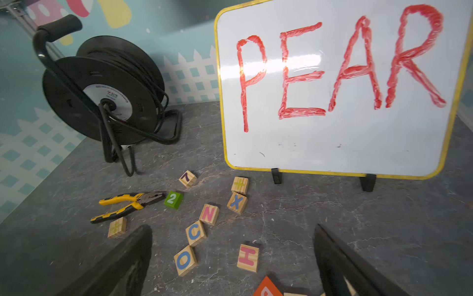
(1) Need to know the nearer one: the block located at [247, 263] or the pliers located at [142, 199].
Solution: block
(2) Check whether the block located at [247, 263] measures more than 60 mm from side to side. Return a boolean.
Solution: false
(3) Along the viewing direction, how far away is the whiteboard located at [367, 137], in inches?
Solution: 10.8
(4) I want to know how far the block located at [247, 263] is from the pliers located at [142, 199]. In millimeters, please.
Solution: 268
